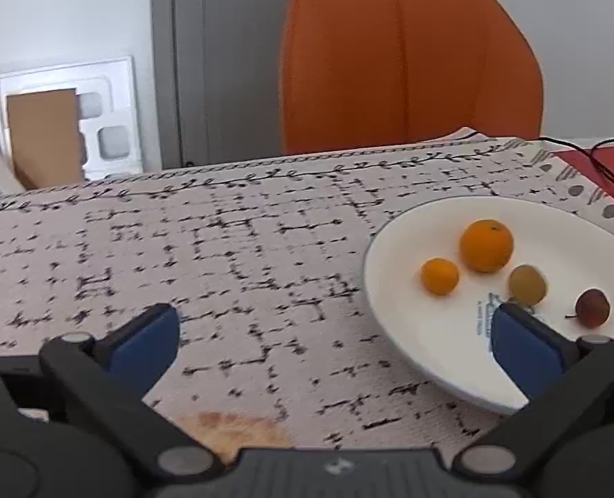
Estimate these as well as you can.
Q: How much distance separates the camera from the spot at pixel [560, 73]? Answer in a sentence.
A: The spot at pixel [560, 73] is at a depth of 107.8 centimeters.
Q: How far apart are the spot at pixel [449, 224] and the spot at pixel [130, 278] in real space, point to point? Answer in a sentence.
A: The distance of the spot at pixel [449, 224] from the spot at pixel [130, 278] is about 22.8 centimeters.
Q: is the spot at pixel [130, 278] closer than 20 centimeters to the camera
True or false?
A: False
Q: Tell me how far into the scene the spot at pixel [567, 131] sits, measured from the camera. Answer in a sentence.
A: The depth of the spot at pixel [567, 131] is 110.7 centimeters.
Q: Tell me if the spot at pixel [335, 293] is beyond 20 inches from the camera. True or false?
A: False
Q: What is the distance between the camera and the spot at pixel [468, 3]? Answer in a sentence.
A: From the viewpoint of this photo, the spot at pixel [468, 3] is 76.9 centimeters away.
